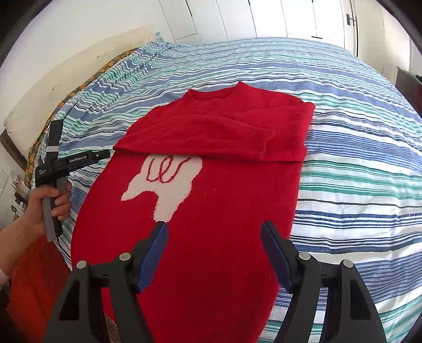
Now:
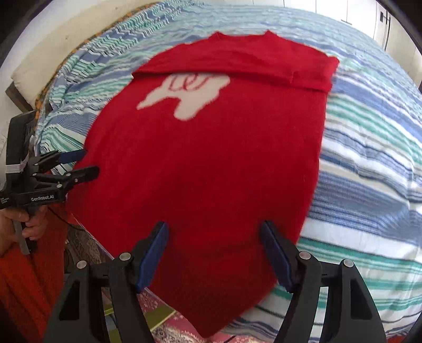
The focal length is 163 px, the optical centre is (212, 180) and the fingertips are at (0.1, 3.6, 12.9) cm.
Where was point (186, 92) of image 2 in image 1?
[162, 185]
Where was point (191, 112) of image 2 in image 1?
[167, 216]
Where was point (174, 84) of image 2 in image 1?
[152, 171]
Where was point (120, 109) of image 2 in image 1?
[105, 196]
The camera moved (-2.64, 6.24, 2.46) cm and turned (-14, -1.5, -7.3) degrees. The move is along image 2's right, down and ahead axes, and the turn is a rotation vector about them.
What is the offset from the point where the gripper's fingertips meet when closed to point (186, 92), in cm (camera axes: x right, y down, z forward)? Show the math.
Match in image 1: (162, 185)
Lens distortion: too large to triangulate
Depth by eye ≈ 19.5 cm
Right of the camera ≈ -3.6 cm
Down from the camera ≈ -11.9 cm
Offset = (right, down, depth) - fingertips = (-3.6, -11.9, 19.5) - (0.1, 3.6, 12.9) = (-3.7, -15.5, 6.6) cm
Between the fingers? no
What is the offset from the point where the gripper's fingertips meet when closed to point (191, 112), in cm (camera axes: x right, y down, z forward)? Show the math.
Match in image 1: (167, 216)
Lens distortion: too large to triangulate
Depth by eye ≈ 17.0 cm
Right of the camera ≈ -2.4 cm
Down from the camera ≈ -7.6 cm
Offset = (right, down, depth) - fingertips = (-2.4, -7.6, 17.0) - (0.1, 3.6, 12.9) = (-2.5, -11.2, 4.1) cm
Between the fingers? no
